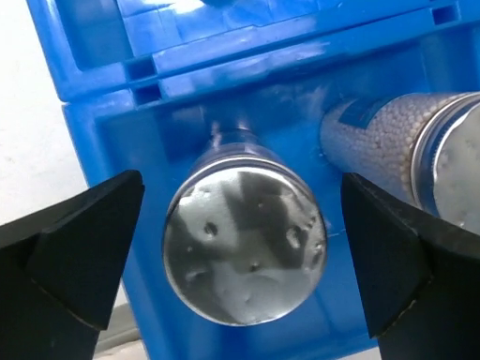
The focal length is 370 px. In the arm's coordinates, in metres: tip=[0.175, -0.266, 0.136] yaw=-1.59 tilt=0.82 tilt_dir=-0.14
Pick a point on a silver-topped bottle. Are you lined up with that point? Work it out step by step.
Silver-topped bottle: pixel (246, 233)
Going straight down, the gripper lands at: (239, 179)
Offset right in the image ≈ -0.001 m
Offset up in the image ≈ -0.009 m
Image right, in the arm's axes = (cos(yaw), sin(yaw)) = (cos(-1.59), sin(-1.59)) = (-0.019, -1.000)
Image up, in the arm's axes = (-sin(yaw), cos(yaw)) = (1.000, -0.019)
Move = offset right × image right + offset up × image up = -0.001 × (-0.019, -1.000) + (-0.009) × (1.000, -0.019) = (-0.009, 0.001) m
New position = tip + move = (0.175, -0.266) + (-0.009, 0.001) = (0.166, -0.265) m
Length of the move = √((-0.009)² + 0.001²) = 0.009 m
Lined up (within 0.02 m)? 0.009 < 0.02, so yes
